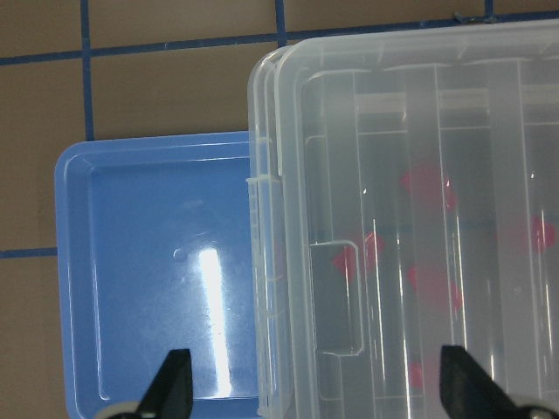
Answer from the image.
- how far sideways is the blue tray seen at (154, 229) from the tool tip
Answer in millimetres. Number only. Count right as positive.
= -168
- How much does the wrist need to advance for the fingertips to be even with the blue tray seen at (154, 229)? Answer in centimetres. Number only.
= 32.5
